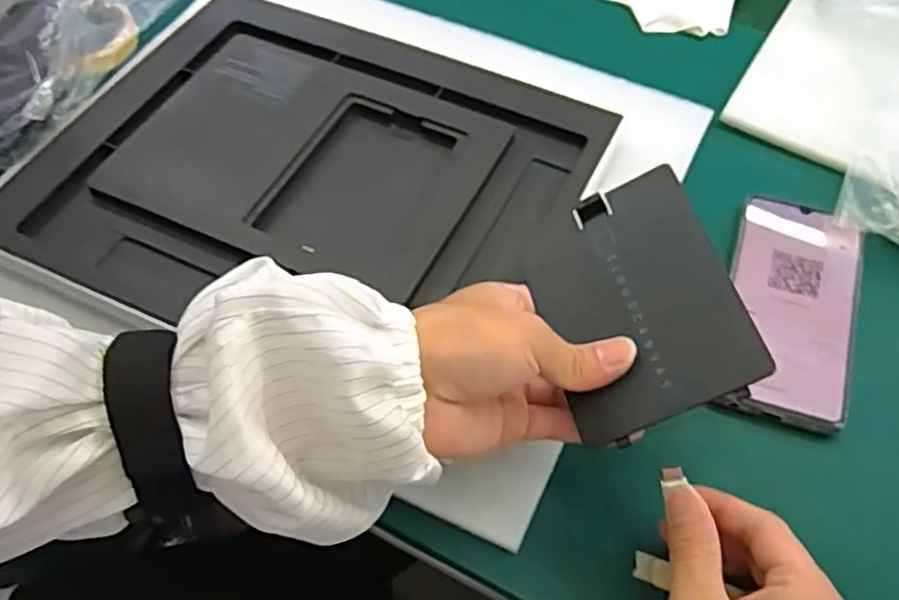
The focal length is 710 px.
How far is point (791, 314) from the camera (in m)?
0.395
